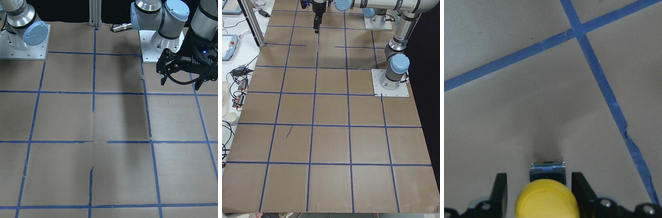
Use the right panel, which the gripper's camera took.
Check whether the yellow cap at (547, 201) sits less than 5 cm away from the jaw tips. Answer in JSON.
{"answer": true}
